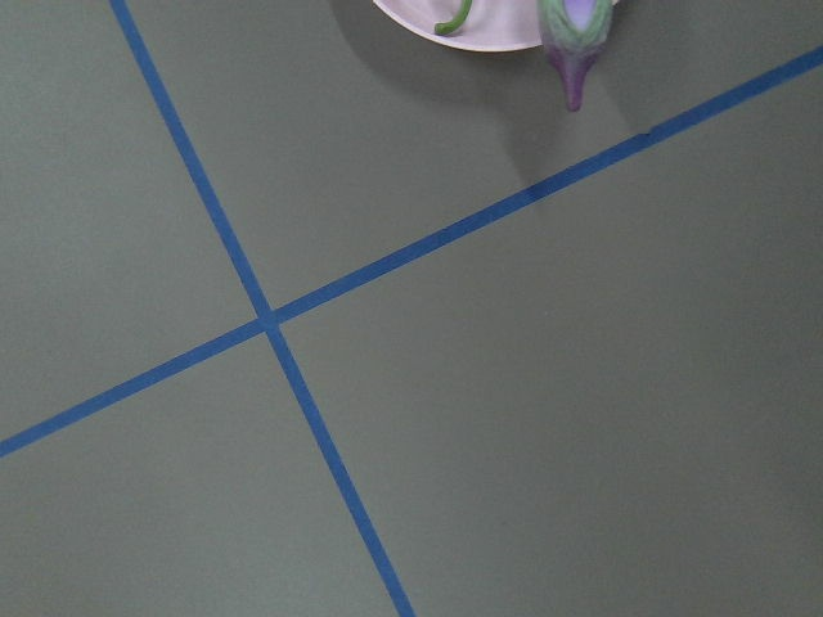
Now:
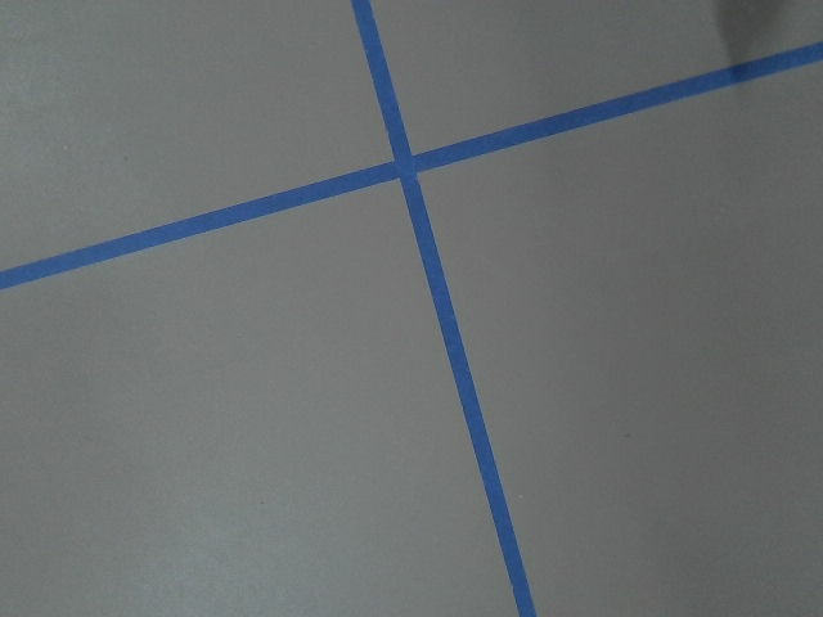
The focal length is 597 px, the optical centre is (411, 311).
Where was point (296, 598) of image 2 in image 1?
out of view
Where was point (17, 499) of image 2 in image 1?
out of view
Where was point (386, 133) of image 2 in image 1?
[248, 296]
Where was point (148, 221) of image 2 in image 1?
[74, 399]
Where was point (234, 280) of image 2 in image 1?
[147, 437]
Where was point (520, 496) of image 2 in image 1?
[417, 592]
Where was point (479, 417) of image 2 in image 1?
[368, 525]
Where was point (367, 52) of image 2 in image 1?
[221, 233]
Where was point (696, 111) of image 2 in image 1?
[504, 231]
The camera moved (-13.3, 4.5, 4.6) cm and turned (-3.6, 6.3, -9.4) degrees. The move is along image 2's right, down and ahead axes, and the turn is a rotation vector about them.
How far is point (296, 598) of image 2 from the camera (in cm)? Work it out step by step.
Same point in image 1: out of view, so can't triangulate
Depth by eye: about 36.4 cm
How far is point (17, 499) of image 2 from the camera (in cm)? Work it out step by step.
Same point in image 1: out of view, so can't triangulate
Depth by eye: about 36.1 cm
